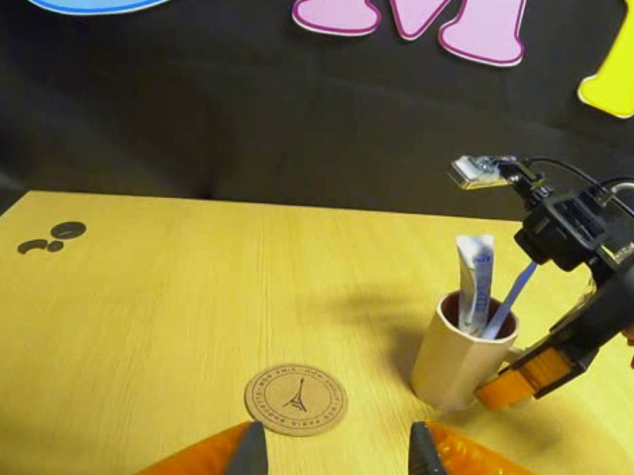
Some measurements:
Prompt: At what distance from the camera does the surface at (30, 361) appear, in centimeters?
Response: 32.9 cm

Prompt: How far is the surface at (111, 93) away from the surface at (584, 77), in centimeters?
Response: 76.5 cm

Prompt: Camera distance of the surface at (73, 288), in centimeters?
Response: 44.1 cm

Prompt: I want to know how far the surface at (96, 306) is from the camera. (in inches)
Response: 16.6 in

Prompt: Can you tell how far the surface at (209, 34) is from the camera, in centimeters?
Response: 50.6 cm

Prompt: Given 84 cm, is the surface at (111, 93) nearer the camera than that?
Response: Yep

